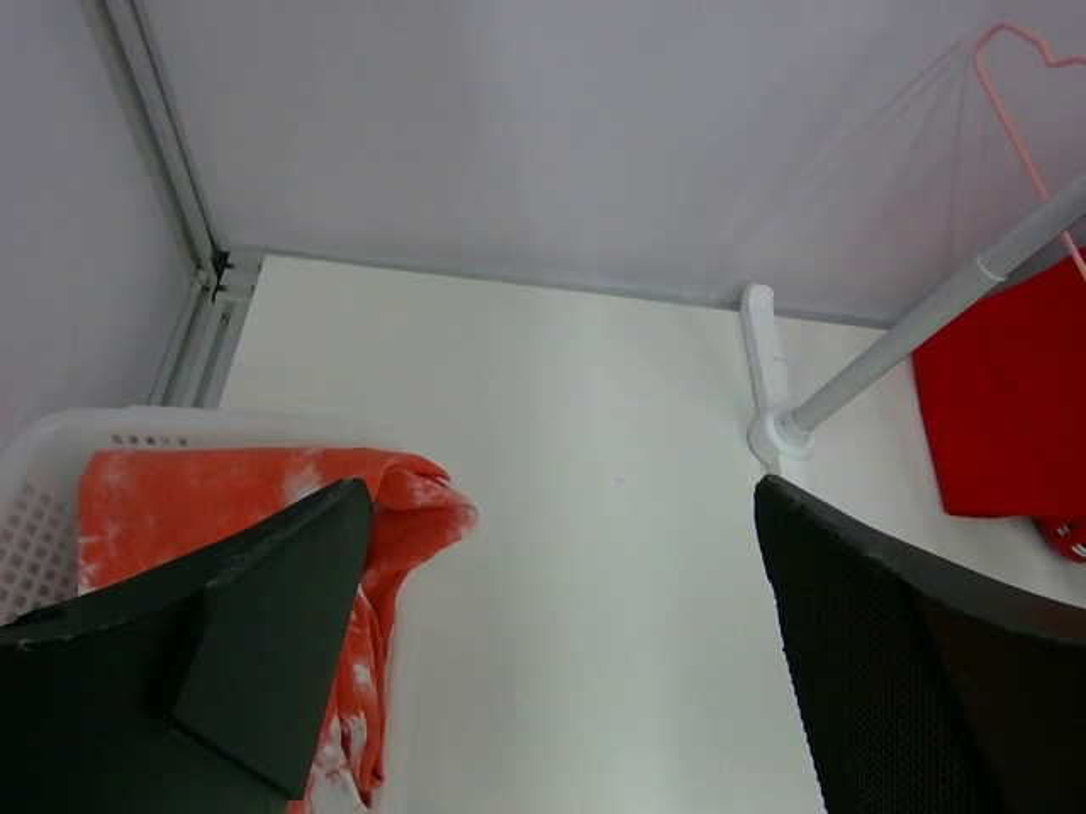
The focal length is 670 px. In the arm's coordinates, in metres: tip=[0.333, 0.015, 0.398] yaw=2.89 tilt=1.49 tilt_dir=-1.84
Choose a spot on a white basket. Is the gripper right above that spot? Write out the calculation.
White basket: pixel (43, 465)
Going straight down, the gripper lands at: (463, 752)
Error right in the image ~ -0.288 m
Error up in the image ~ 0.143 m
Image right, in the arm's axes = (cos(yaw), sin(yaw)) = (cos(2.89), sin(2.89)) = (-0.969, 0.249)
Image up, in the arm's axes = (-sin(yaw), cos(yaw)) = (-0.249, -0.969)
Move = error right * image right + error up * image up = -0.288 * (-0.969, 0.249) + 0.143 * (-0.249, -0.969) = (0.243, -0.210) m
Goal = tip + move = (0.333, 0.015) + (0.243, -0.210) = (0.576, -0.195) m
Length of the move = sqrt(0.243**2 + (-0.210)**2) = 0.321 m
Lined up (within 0.02 m)? 0.321 >= 0.02, so no
